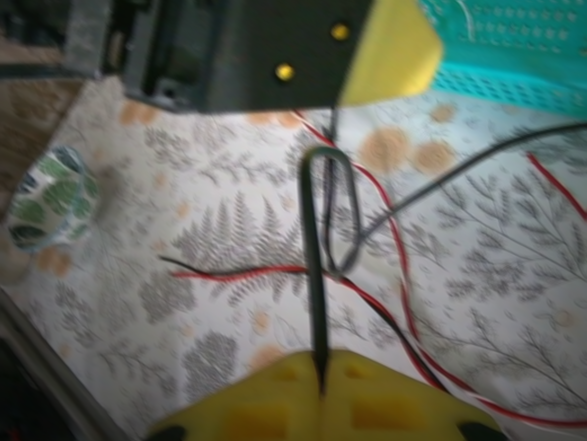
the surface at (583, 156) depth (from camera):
27.0 cm
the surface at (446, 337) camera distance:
27.9 cm
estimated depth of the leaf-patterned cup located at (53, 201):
53.9 cm
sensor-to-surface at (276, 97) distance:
11.2 cm
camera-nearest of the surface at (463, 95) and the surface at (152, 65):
the surface at (152, 65)
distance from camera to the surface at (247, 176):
41.7 cm
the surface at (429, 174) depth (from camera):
32.1 cm
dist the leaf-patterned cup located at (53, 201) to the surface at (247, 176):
27.4 cm
